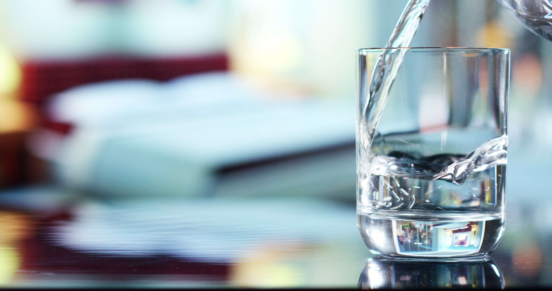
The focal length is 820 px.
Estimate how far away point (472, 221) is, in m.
0.395
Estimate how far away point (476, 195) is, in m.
0.400
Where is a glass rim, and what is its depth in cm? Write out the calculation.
Position in the image: (436, 49)
Edge pixels: (356, 49), (509, 50)
Size in the image = √((509 − 356)² + (50 − 49)²) = 153 px
True size ≈ 7.3 cm
Distance = focal length × true size ÷ size in the image = 820 × 7.3 ÷ 153 = 39.1 cm
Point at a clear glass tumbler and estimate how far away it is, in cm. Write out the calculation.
Position in the image: (434, 153)
Edge pixels: (421, 256), (447, 49)
Size in the image = √((447 − 421)² + (256 − 49)²) = 209 px
True size ≈ 10.3 cm
Distance = focal length × true size ÷ size in the image = 820 × 10.3 ÷ 209 = 40.4 cm
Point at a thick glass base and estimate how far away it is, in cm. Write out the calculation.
Position in the image: (430, 236)
Edge pixels: (360, 234), (499, 237)
Size in the image = √((499 − 360)² + (237 − 234)²) = 139 px
True size ≈ 6.8 cm
Distance = focal length × true size ÷ size in the image = 820 × 6.8 ÷ 139 = 40.1 cm
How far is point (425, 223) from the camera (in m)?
0.392
